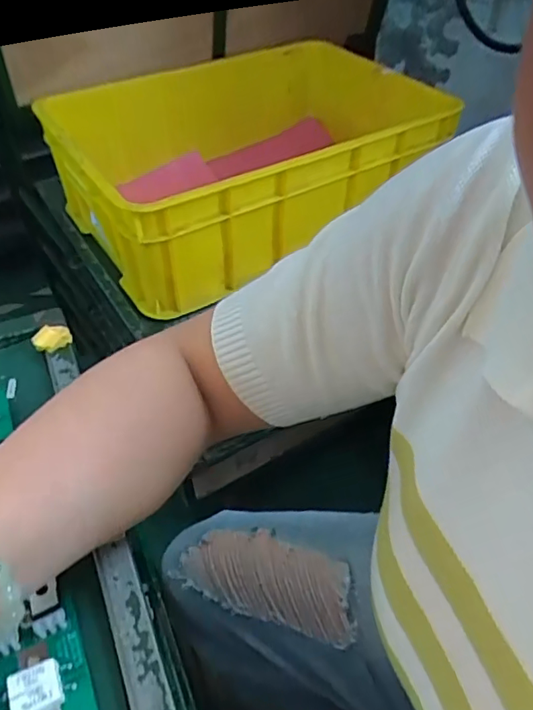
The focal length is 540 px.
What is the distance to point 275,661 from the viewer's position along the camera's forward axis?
554 millimetres

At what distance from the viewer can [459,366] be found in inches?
10.54

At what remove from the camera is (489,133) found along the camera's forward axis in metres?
0.260

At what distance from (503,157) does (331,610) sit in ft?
1.547

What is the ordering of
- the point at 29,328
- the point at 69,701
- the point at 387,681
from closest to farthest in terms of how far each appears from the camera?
the point at 69,701
the point at 29,328
the point at 387,681

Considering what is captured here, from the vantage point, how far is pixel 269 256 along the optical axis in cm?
87.9

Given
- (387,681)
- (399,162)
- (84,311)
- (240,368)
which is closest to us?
(240,368)

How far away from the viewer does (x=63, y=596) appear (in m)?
0.297

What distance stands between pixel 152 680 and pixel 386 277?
232 mm

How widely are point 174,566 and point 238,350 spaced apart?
396 mm

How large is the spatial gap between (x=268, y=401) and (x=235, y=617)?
351mm

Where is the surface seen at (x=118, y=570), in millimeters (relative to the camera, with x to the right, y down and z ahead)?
(-82, 120, 299)

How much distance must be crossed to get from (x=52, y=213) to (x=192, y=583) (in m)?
0.708

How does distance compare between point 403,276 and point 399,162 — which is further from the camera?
point 399,162

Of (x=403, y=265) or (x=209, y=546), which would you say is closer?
(x=403, y=265)

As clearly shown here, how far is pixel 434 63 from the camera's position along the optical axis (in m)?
1.766

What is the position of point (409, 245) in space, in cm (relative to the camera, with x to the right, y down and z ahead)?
(7.1, -5.4, 26.7)

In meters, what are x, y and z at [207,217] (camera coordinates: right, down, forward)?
(-0.081, -0.187, 0.730)

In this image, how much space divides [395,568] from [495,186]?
20.6 cm

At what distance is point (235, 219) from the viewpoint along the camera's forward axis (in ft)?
2.456

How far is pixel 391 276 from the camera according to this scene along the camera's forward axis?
0.274 metres

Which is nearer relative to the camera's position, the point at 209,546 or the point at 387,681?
the point at 387,681

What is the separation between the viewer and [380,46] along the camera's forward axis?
5.328ft
